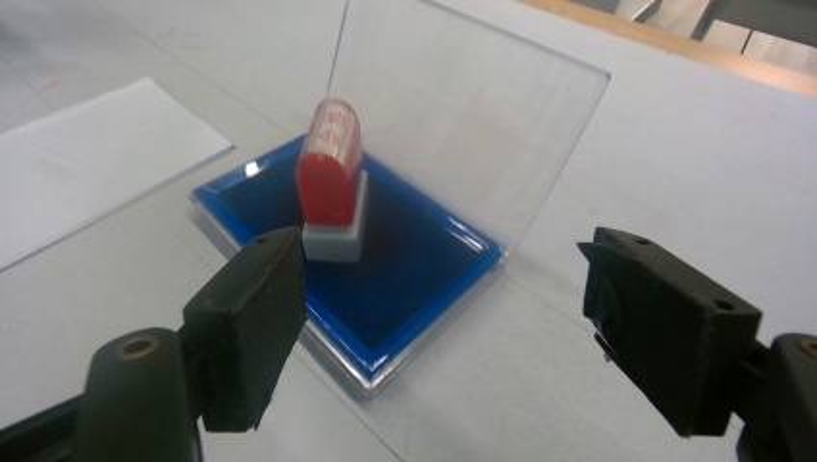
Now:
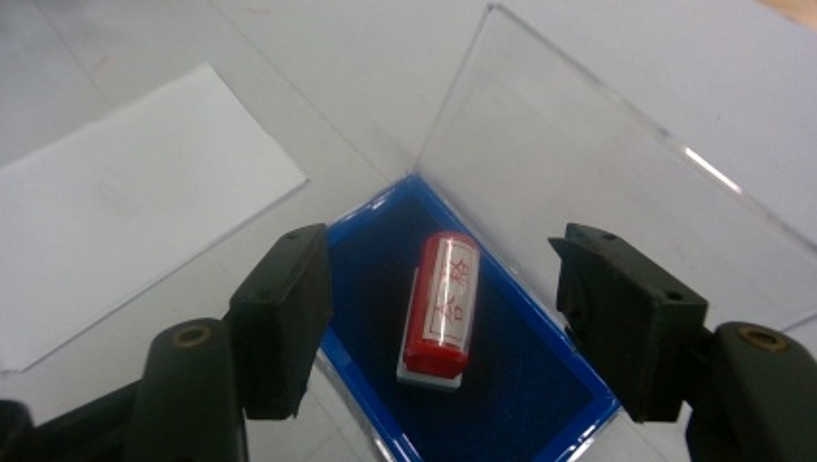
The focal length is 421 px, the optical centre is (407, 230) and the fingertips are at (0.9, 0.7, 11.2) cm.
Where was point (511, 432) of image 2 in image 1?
[409, 284]
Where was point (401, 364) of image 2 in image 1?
[305, 226]
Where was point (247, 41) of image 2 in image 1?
[184, 64]
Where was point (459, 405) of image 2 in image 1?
[364, 269]
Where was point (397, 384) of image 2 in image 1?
[309, 261]
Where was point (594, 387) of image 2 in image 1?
[478, 248]
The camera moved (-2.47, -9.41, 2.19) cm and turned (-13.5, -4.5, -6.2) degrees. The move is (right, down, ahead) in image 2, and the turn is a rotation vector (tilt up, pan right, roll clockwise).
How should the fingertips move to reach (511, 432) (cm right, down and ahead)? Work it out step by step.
Match in image 1: (409, 284)
Lens distortion: small
Without the rotation = (409, 284) rotated by (13.5, 4.5, 6.2) degrees = (442, 186)
Parallax in y = 186 - 432 = -246 px
Pixels from centre = 186 - 230 = -44 px
Depth = (focal length * move down - pixels from centre * move ahead) / parallax = (421 * (-9.41) - (-44) * 2.19) / (-246) = (-3961.61 - (-96.36)) / (-246) = -3865.25 / (-246) = 15.7 cm
Right of the camera = (x - centre x) * depth / focal length = (511 - 407) * 15.7 / 421 = 3.9 cm
Down from the camera = (y - centre y) * depth / focal length = (432 - 230) * 15.7 / 421 = 7.5 cm
From the fingertips = (right, down, depth) - fingertips = (3.9, 7.5, 15.7) - (0.9, 0.7, 11.2) = (3.0, 6.8, 4.5) cm
Would closing now pinch that exact spot? no
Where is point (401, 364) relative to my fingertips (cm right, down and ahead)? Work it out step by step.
Match in image 1: (305, 226)
Lens distortion: small
Without the rotation = (305, 226) rotated by (13.5, 4.5, 6.2) degrees = (343, 116)
Parallax in y = 116 - 364 = -248 px
Pixels from centre = 116 - 230 = -114 px
Depth = (focal length * move down - pixels from centre * move ahead) / parallax = (421 * (-9.41) - (-114) * 2.19) / (-248) = (-3961.61 - (-249.66)) / (-248) = -3711.95 / (-248) = 15.0 cm
Right of the camera = (x - centre x) * depth / focal length = (401 - 407) * 15.0 / 421 = -0.2 cm
Down from the camera = (y - centre y) * depth / focal length = (364 - 230) * 15.0 / 421 = 4.8 cm
From the fingertips = (right, down, depth) - fingertips = (-0.2, 4.8, 15.0) - (0.9, 0.7, 11.2) = (-1.1, 4.1, 3.8) cm
Would closing now pinch that exact spot? no
